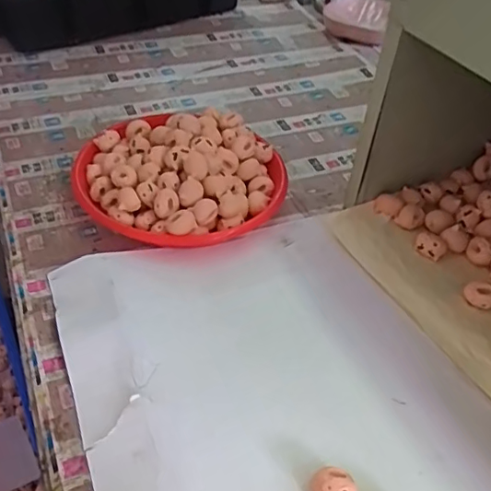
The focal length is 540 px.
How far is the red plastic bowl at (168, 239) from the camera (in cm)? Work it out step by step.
Edges: (78, 152), (272, 217)
Physical size ≈ 22.9 cm
Size in pixels = √((272 − 78)² + (217 − 152)²) = 205 px
Distance = focal length × physical size / size in pixels = 540 × 22.9 / 205 = 60.3 cm
